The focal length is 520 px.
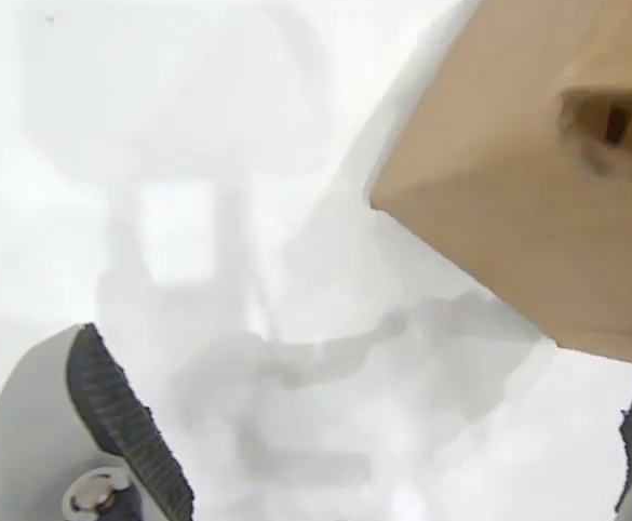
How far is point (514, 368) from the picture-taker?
16.1 centimetres

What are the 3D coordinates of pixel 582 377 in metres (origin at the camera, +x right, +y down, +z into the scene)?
(0.093, 0.040, 0.166)

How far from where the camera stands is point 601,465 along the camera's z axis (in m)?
0.17

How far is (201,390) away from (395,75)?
10.2cm

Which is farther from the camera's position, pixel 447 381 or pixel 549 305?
pixel 447 381

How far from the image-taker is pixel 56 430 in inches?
3.43

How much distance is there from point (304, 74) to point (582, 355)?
126mm

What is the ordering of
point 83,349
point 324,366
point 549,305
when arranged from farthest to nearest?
point 324,366 → point 549,305 → point 83,349

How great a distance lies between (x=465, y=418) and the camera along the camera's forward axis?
0.522 feet

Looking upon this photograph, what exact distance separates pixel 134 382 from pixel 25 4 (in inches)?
3.61

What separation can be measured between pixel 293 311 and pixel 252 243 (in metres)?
0.02

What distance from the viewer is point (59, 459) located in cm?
8.4

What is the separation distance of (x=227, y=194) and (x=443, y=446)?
10.1 cm

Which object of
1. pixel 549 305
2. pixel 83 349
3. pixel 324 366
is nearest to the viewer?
pixel 83 349

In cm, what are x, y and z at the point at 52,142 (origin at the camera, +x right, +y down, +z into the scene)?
(-6.1, -2.7, 13.7)

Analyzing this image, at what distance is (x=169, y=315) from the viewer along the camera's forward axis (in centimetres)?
14.3

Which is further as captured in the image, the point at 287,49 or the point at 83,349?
the point at 287,49

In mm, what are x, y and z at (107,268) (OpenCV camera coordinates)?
(-52, 2, 141)

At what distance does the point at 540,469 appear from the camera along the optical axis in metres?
0.17

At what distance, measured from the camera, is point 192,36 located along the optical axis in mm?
140

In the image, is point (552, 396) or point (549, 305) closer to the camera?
point (549, 305)

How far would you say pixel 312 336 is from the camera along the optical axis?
0.15m

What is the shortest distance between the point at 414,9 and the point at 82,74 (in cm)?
8.6
